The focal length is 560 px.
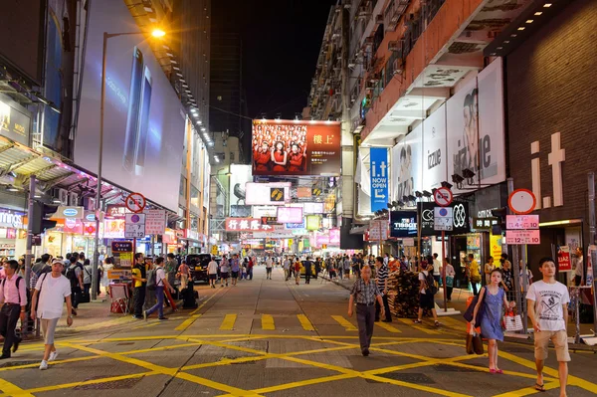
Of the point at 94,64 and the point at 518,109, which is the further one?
the point at 94,64

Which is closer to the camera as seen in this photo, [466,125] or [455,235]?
[466,125]

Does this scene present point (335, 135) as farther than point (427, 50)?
Yes

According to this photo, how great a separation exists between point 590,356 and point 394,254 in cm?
3136

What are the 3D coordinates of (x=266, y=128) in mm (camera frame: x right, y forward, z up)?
(-2197, 38281, 4731)

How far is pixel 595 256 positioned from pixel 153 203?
29809 millimetres

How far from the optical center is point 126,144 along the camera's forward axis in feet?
97.1

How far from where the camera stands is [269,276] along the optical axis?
47688mm

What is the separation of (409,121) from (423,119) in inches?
107

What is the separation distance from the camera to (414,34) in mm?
27328

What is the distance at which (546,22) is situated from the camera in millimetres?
17047

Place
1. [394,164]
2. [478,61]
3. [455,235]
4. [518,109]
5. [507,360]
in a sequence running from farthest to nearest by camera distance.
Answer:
1. [394,164]
2. [455,235]
3. [478,61]
4. [518,109]
5. [507,360]

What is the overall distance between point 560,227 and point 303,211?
47.2 meters

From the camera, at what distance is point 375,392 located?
7.68 meters

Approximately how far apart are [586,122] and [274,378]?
37.0 ft

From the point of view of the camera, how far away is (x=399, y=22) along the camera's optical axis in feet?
106

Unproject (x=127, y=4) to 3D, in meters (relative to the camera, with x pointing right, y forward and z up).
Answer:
(-9.62, 31.78, 10.94)

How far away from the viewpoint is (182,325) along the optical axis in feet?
49.7

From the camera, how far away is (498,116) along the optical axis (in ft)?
66.3

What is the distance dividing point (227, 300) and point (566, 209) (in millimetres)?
13747

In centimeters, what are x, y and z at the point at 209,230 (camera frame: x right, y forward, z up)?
(-1226, 7756, -438)

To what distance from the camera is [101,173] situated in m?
25.1

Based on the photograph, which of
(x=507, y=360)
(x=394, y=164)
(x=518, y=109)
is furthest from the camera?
(x=394, y=164)
